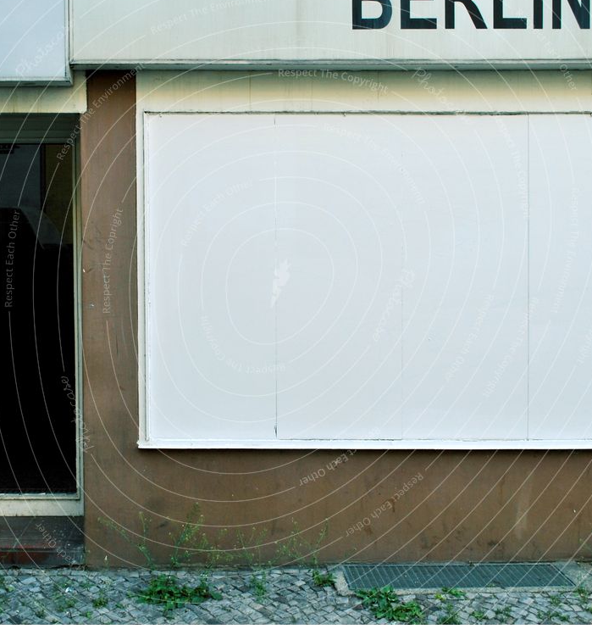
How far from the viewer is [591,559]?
15.7ft

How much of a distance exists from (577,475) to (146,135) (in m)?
3.44

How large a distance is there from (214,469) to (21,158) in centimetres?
258

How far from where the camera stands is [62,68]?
14.5 feet

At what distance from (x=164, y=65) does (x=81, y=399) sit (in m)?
2.13

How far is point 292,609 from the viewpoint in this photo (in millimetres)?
4167

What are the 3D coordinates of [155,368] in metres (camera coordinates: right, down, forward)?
(-0.88, 0.34, 4.67)

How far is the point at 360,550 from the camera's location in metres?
4.77

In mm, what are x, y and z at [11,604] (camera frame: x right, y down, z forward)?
(-1592, 1622, 4179)

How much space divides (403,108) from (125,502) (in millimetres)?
3007

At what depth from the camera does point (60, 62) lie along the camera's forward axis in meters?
4.41

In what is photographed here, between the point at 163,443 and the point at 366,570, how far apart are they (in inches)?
58.5

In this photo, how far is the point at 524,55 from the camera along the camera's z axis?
14.9ft

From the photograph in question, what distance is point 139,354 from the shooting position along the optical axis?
4.66 metres

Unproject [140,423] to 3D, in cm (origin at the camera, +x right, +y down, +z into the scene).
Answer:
(-97, 68, 466)

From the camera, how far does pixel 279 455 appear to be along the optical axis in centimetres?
470

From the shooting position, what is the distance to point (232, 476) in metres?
4.70

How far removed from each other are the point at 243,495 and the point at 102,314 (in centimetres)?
143
